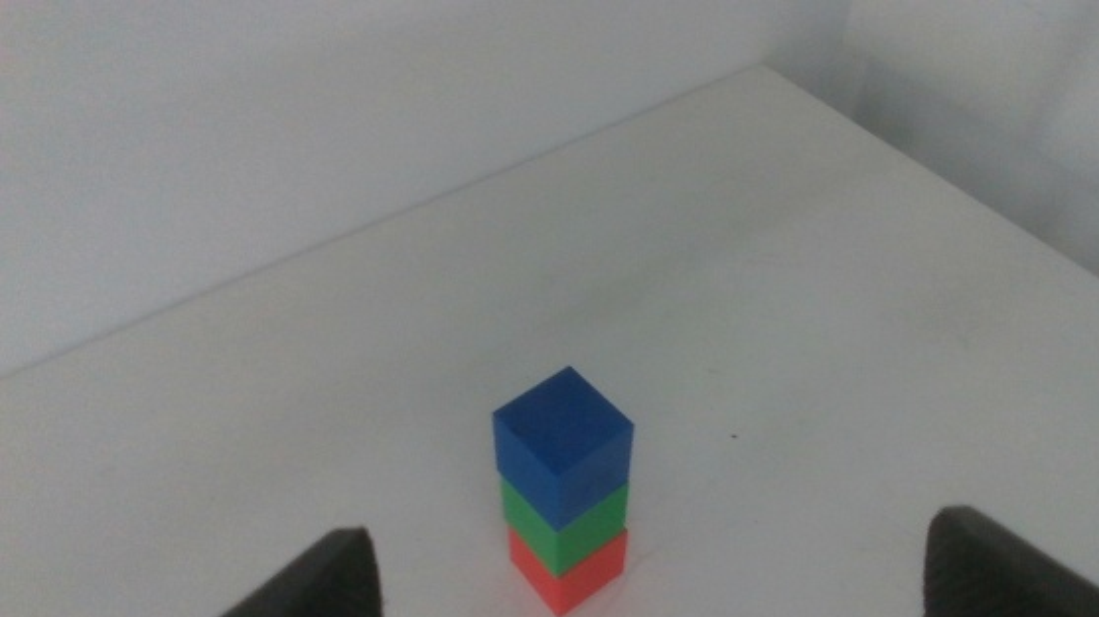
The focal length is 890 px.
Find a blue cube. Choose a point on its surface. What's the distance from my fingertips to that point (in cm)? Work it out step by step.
Where the fingertips would meet: at (660, 587), depth ≈ 11.9 cm
Blue cube: at (563, 432), depth ≈ 43.8 cm
Ahead = object depth − fingertip depth = 43.8 − 11.9 = 31.9 cm
Right of the fingertips ≈ -3.7 cm
Down from the fingertips ≈ 0.7 cm
Straight-line distance = √(ahead² + right² + down²) = √(31.9² + (-3.7)² + 0.7²) = 32.1 cm
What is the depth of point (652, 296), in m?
0.753
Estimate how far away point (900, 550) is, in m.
0.584
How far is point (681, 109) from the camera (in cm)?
93.7
